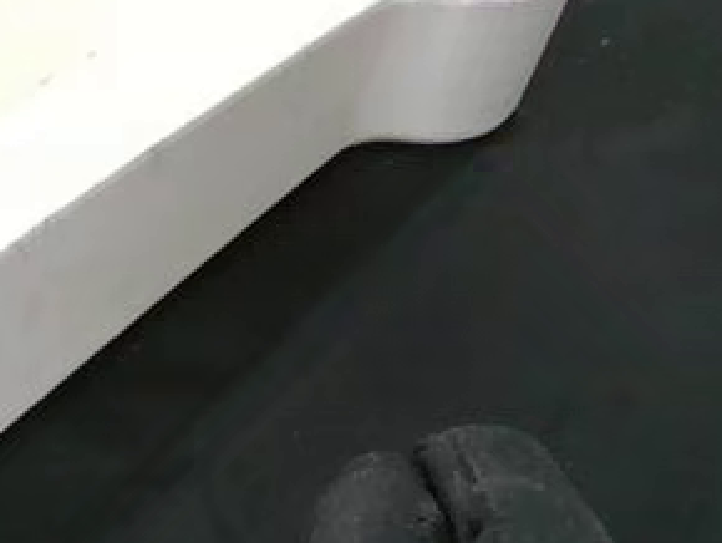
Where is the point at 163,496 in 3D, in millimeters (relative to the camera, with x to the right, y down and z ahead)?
(-31, 35, 154)

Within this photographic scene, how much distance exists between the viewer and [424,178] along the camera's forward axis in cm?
22.1

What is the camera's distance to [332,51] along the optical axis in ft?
0.59

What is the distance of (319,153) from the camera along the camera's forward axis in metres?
0.20

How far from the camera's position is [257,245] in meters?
0.20

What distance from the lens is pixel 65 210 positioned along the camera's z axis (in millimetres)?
129

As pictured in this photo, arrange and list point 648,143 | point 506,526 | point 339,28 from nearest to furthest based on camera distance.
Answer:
point 506,526 → point 339,28 → point 648,143

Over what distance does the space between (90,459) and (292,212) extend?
7.1cm

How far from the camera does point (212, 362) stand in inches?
6.85

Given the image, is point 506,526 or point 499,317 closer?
point 506,526

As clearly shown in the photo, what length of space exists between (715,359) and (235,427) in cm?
9.9

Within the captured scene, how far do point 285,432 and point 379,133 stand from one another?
7.7 cm

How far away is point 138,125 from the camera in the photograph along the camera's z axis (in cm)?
14.5

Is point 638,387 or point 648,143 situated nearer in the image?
point 638,387

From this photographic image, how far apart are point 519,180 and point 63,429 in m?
0.12

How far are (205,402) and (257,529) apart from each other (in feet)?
0.08

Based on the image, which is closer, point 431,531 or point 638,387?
point 431,531

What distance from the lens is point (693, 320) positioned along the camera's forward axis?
0.682 feet

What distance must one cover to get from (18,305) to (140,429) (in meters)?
0.04

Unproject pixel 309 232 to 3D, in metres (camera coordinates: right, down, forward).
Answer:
(-0.010, -0.007, 0.202)

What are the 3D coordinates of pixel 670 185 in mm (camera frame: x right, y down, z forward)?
(72, -20, 238)

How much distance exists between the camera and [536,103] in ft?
0.82

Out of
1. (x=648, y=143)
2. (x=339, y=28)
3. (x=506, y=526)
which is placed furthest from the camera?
(x=648, y=143)
